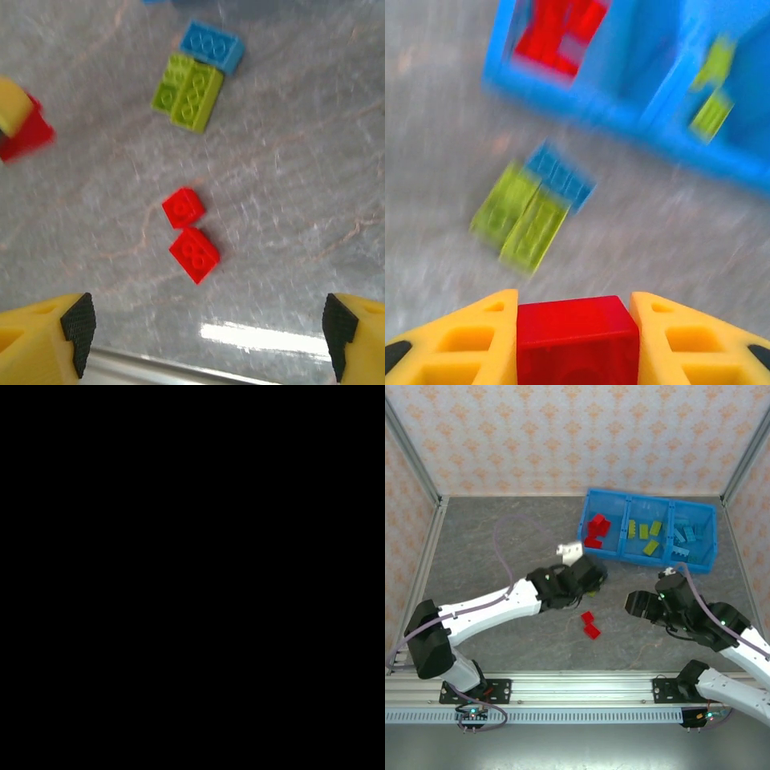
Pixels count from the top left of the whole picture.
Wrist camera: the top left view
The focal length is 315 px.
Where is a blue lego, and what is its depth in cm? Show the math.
Location: (212, 46)
Edges: (204, 62), (221, 30)
Span in pixels = √((221 − 204)² + (62 − 30)²) = 36 px
Real span ≈ 3.4 cm
Depth = focal length × real span / span in pixels = 315 × 3.4 / 36 = 29.8 cm
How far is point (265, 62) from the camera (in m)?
0.305
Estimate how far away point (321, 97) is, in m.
0.276
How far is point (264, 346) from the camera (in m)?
0.284
